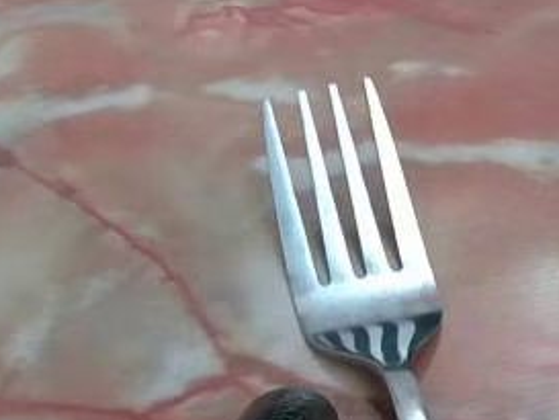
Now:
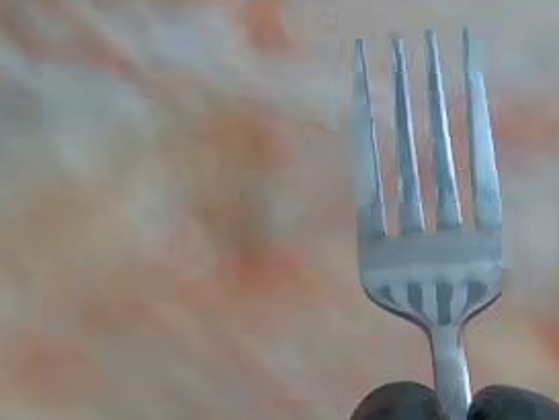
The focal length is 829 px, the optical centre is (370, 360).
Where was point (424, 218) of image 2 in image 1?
moved
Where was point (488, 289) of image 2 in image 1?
moved
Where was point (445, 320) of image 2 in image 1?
moved
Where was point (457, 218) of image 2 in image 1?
moved
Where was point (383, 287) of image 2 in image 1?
moved
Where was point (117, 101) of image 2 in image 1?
out of view
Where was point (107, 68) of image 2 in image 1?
out of view
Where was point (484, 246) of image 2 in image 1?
moved
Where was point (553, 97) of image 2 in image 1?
out of view
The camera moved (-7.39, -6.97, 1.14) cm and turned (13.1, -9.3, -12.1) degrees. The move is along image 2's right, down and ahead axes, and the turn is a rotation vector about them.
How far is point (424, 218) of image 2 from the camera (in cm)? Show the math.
In image 1: it moved, so can't triangulate
Estimated depth: about 13.9 cm
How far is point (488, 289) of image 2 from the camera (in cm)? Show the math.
In image 1: it moved, so can't triangulate
Estimated depth: about 12.3 cm
